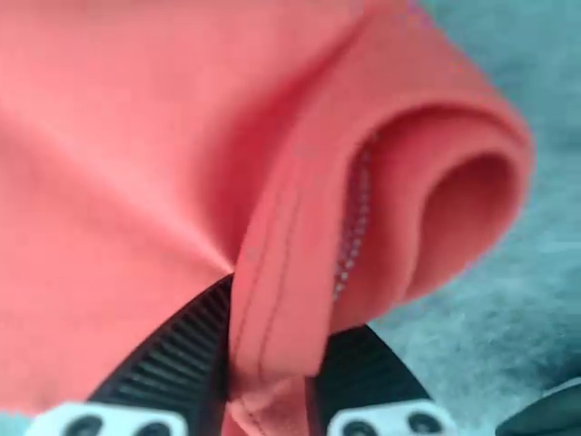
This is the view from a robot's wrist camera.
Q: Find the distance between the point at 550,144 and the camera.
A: 10.7 centimeters
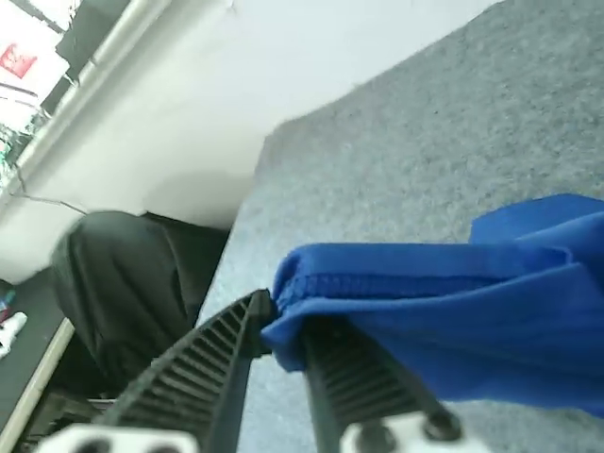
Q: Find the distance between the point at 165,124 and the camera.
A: 76.7 centimeters
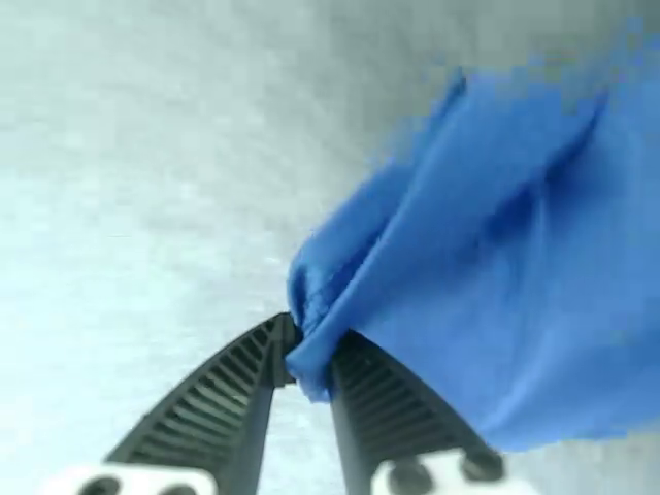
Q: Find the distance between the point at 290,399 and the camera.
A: 24.1 centimeters
